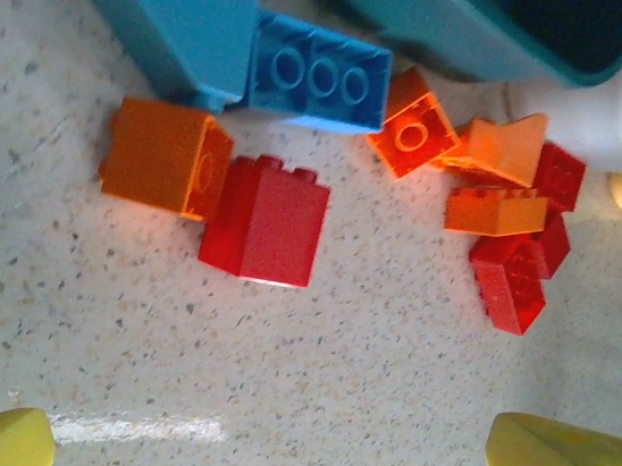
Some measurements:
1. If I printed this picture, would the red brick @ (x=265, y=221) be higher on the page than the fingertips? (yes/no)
Yes
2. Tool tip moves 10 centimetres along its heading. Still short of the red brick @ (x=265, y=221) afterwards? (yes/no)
No
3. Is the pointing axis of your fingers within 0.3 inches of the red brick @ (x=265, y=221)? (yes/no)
No
